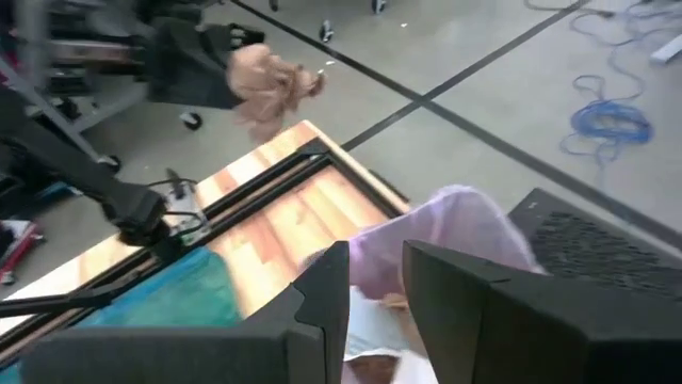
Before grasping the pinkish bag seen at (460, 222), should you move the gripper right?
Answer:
yes
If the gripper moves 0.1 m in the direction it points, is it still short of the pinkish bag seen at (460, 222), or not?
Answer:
yes
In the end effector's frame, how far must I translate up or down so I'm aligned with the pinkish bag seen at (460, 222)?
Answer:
0.088 m down
